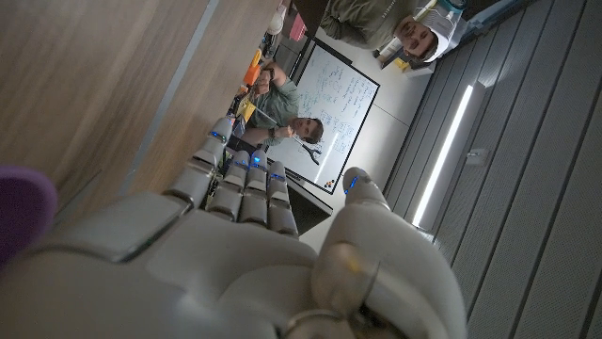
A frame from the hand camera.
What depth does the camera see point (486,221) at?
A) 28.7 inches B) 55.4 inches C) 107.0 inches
B
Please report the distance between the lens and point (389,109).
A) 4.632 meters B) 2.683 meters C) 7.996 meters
B
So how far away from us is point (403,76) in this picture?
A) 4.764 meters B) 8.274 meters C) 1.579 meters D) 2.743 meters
D
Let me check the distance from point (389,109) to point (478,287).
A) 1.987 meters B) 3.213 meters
A
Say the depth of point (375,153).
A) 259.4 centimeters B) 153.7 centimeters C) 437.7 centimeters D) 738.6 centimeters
A
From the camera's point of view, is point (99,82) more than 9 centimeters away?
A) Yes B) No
A
